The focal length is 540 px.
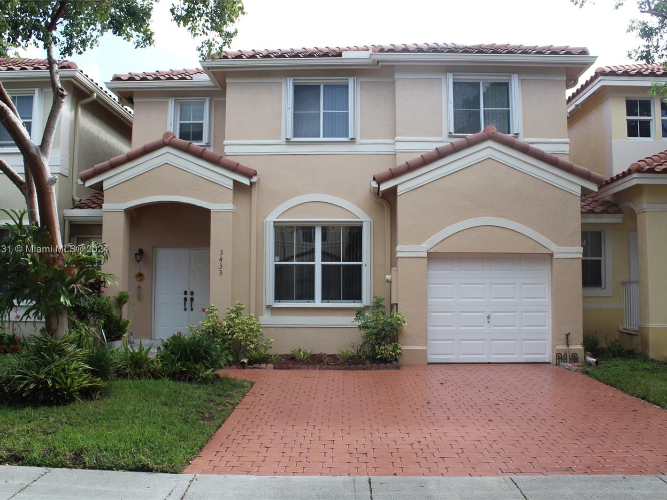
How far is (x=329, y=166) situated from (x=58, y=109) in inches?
222

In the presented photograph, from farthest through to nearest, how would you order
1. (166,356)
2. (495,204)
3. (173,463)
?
1. (495,204)
2. (166,356)
3. (173,463)

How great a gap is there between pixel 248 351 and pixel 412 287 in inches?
142

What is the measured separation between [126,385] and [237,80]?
7.51 meters

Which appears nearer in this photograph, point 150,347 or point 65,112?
point 150,347

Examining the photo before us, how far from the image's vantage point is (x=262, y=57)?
12.3 metres

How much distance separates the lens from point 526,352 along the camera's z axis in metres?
11.1

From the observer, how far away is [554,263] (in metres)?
11.0

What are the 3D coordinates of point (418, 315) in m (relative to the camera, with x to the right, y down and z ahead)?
(1.71, 1.33, 10.86)

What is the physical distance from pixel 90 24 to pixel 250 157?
4349mm

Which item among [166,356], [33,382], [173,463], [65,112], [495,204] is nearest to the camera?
[173,463]

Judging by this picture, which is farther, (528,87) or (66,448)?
(528,87)

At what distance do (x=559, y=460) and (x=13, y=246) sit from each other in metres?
7.79

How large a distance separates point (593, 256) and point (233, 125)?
9057 millimetres

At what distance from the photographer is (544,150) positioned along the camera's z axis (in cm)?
1235

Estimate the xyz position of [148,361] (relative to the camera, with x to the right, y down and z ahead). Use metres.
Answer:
(-3.12, 1.88, 9.07)

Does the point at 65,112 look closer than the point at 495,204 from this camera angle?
No

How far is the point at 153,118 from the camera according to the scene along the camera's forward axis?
45.2ft

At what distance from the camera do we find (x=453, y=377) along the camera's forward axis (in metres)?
9.80

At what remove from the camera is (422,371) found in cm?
1030

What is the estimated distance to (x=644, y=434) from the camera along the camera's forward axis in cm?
653

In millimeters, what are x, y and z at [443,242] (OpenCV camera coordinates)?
(2252, -158, 10997)

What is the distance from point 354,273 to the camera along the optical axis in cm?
1198
